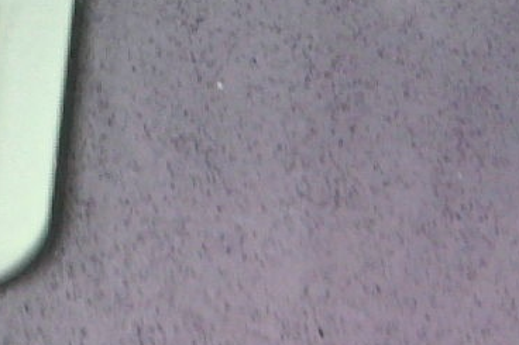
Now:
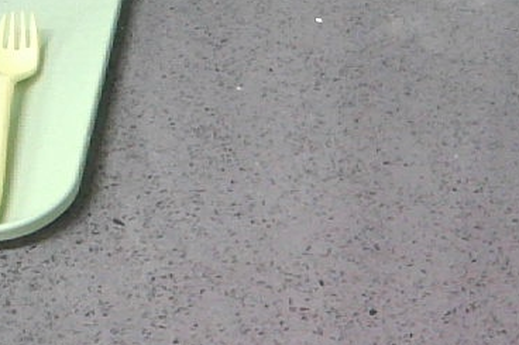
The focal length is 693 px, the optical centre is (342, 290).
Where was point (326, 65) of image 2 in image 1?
[316, 55]
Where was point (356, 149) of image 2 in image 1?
[352, 166]
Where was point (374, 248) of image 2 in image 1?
[375, 290]
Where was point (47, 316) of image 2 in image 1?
out of view
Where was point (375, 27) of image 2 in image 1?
[369, 4]
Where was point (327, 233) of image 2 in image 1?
[325, 271]
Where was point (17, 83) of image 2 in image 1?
out of view
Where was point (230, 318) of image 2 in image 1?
out of view
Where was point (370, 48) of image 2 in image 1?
[364, 33]
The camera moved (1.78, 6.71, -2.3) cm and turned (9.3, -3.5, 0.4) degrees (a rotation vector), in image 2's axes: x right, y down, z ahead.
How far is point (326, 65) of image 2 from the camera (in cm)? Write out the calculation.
Same point in image 1: (316, 55)
Lens distortion: small
Without the rotation = (316, 55) rotated by (-9.3, 3.5, -0.4) degrees = (357, 175)
Disparity in y = 175 − 65 = 110 px
Pixels from centre = 175 − 290 = -115 px
Depth = (focal length × move down − pixels from centre × move ahead) ÷ disparity = (693 × 6.71 − (-115) × (-2.3)) ÷ 110 = (4650.03 − 264.5) ÷ 110 = 4385.53 ÷ 110 = 39.9 cm
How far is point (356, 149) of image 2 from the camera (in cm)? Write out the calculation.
Same point in image 1: (352, 166)
Lens distortion: small
Without the rotation = (352, 166) rotated by (-9.3, 3.5, -0.4) degrees = (394, 279)
Disparity in y = 279 − 149 = 130 px
Pixels from centre = 279 − 290 = -11 px
Depth = (focal length × move down − pixels from centre × move ahead) ÷ disparity = (693 × 6.71 − (-11) × (-2.3)) ÷ 130 = (4650.03 − 25.3) ÷ 130 = 4624.73 ÷ 130 = 35.6 cm
